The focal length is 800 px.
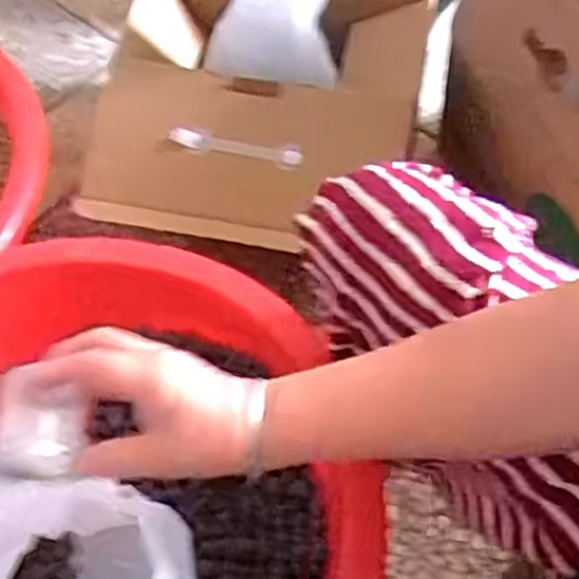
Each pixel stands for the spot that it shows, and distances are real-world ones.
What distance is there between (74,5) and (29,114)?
0.480m

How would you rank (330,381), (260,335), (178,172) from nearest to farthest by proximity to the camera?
(330,381) → (260,335) → (178,172)

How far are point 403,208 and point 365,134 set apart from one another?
0.495 m

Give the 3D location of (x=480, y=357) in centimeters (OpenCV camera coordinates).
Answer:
(9.8, 3.4, 41.0)

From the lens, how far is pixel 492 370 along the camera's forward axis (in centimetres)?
40.7

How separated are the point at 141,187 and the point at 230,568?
469mm

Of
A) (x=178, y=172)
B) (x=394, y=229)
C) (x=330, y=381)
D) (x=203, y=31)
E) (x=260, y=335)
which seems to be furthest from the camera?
(x=203, y=31)

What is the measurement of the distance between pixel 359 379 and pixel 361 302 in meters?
0.081

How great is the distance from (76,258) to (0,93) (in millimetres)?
417

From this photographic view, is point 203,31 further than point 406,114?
Yes

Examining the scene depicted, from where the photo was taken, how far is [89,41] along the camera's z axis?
139.3cm

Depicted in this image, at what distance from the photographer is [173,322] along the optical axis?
0.770 m

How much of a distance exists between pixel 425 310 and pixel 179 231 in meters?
0.501

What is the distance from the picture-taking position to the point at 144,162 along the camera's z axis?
953mm

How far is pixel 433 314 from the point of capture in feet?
1.579

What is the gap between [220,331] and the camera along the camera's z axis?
75.3 centimetres

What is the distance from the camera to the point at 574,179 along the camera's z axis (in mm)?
816

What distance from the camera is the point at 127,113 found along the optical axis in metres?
0.977

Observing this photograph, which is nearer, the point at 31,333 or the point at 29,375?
the point at 29,375

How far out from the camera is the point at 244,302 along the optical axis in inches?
28.75

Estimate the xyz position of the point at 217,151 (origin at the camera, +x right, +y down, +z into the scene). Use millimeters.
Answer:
(-86, -165, 942)

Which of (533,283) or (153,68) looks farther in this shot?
(153,68)

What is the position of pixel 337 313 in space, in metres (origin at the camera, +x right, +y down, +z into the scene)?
(0.032, 0.015, 0.525)
